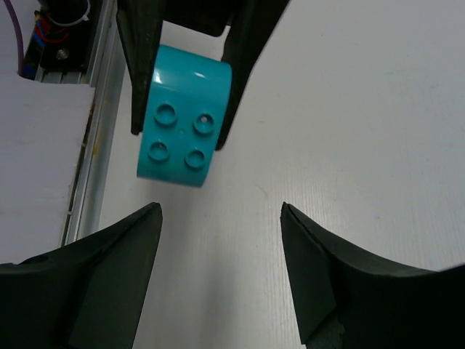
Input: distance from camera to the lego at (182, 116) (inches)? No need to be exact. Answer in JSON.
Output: {"value_in": 5}
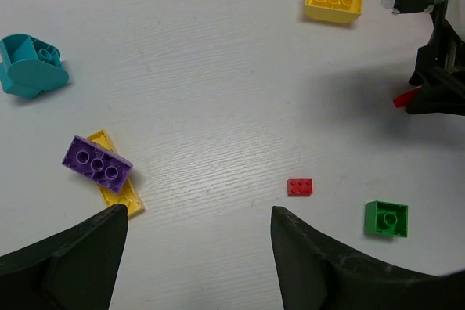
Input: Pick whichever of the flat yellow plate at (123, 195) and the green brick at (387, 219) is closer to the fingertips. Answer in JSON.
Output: {"value": "flat yellow plate"}
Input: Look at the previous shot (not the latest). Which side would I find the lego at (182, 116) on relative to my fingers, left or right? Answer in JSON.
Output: {"value": "left"}
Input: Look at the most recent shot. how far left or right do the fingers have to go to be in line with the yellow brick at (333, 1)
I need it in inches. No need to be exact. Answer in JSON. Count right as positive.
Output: {"right_in": 6}
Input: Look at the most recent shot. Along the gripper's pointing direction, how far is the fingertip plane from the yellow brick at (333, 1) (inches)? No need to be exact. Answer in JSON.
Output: {"value_in": 12}
